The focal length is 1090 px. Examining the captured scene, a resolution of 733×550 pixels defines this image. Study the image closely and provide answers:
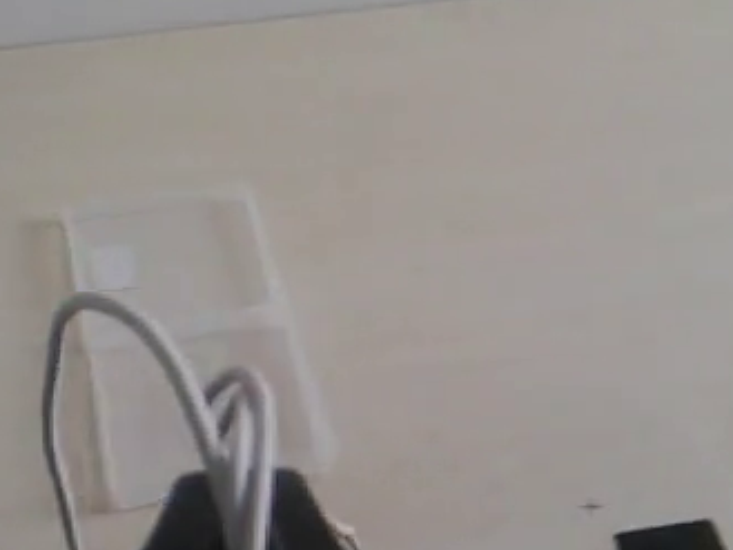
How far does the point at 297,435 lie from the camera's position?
548 millimetres

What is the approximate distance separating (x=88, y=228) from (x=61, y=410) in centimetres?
12.0

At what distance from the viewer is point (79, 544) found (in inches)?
19.65

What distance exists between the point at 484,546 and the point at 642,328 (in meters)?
0.162

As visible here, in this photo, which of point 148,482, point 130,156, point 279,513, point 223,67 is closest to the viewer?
point 279,513

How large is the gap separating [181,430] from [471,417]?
0.481 feet

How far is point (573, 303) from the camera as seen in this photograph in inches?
24.46

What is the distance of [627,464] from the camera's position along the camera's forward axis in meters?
0.563

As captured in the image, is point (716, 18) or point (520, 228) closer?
point (520, 228)

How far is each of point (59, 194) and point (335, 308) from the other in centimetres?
17.7

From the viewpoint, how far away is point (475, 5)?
2.542ft

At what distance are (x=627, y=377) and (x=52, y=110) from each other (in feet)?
1.222

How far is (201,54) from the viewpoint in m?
0.715

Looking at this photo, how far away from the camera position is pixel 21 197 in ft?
2.040

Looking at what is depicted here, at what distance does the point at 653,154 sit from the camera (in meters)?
0.701

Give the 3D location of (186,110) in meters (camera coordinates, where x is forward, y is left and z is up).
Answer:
(0.682, 0.113, 0.104)

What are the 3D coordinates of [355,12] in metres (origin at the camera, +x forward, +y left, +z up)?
(0.756, 0.008, 0.181)

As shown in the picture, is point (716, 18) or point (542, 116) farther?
point (716, 18)

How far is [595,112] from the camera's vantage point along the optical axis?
719mm

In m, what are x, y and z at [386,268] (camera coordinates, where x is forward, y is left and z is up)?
(0.621, -0.011, 0.004)

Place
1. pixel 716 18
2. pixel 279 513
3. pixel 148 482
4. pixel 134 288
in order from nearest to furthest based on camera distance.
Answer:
pixel 279 513 < pixel 148 482 < pixel 134 288 < pixel 716 18

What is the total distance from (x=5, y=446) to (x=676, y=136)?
0.446 m

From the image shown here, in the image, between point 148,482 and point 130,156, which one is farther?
point 130,156
